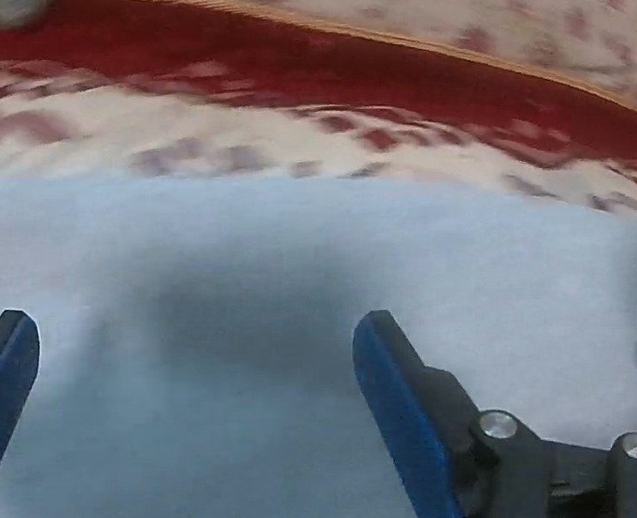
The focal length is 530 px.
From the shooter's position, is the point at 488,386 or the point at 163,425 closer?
the point at 163,425

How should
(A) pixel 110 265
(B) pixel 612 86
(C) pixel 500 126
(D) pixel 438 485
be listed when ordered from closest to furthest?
(D) pixel 438 485, (A) pixel 110 265, (C) pixel 500 126, (B) pixel 612 86

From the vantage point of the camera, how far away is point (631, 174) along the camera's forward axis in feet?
1.34

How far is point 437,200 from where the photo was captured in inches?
8.99

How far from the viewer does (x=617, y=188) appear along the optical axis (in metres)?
0.36

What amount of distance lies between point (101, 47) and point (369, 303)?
12.29 inches

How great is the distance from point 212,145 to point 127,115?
0.213 feet

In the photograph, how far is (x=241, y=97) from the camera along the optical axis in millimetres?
359

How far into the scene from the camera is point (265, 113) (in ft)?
1.14

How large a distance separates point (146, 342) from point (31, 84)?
0.26m

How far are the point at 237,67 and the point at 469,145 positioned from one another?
188 mm

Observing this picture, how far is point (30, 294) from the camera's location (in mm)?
176

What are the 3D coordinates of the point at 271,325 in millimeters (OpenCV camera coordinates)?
(-16, 24, 186)

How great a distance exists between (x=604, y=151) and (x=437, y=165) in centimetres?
20.9

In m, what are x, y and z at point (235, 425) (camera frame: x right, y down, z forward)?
(-0.025, 0.056, 0.169)

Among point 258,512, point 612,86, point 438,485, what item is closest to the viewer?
point 438,485

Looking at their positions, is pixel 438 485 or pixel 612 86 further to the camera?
pixel 612 86

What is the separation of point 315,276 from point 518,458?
128mm

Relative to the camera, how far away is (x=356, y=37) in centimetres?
40.9

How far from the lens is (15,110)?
0.973ft

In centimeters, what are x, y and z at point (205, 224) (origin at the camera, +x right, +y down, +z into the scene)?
(-4.3, -1.3, 19.8)

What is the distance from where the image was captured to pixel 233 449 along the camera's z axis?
0.17 metres

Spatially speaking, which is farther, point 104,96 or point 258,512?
point 104,96
